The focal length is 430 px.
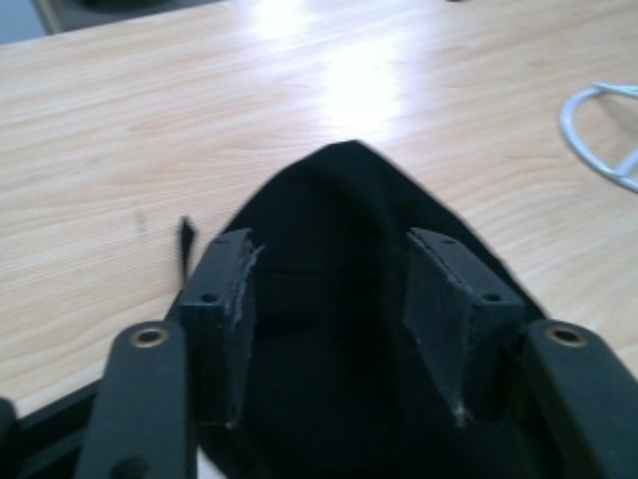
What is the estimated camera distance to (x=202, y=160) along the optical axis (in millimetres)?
315

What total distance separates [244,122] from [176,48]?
5.26 inches

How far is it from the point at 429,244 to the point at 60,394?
0.204 metres

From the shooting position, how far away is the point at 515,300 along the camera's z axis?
7.5cm

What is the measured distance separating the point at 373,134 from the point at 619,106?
0.215m

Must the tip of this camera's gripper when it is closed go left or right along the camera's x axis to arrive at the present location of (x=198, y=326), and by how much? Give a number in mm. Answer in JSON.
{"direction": "left", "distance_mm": 22}

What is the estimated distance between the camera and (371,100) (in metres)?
0.369

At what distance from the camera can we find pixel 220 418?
0.075m

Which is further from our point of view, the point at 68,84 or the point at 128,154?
the point at 68,84

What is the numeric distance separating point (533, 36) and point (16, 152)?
0.483 m

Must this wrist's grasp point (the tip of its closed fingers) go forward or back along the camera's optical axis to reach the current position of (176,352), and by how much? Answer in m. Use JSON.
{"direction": "back", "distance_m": 0.051}

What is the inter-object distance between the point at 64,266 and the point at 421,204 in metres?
0.226

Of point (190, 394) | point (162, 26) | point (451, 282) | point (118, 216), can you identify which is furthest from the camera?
point (162, 26)

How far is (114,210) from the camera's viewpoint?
28.1 centimetres

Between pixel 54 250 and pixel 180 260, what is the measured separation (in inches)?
3.18

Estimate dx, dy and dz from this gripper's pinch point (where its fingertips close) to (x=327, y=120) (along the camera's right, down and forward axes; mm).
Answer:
(5, -103, 236)

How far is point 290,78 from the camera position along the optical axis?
1.260 ft

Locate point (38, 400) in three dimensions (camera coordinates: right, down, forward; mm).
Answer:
(-140, 80, 205)

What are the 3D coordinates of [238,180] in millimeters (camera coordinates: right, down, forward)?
(-58, -42, 304)

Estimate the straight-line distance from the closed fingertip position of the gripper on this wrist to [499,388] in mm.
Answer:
51

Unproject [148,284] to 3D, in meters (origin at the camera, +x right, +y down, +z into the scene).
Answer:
(-0.101, 0.026, 0.249)

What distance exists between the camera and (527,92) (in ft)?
1.273

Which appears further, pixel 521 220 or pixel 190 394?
pixel 521 220

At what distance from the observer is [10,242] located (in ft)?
0.854

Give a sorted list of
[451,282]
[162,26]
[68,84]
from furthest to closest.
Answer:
[162,26] > [68,84] > [451,282]

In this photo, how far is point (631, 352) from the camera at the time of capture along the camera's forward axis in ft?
0.801
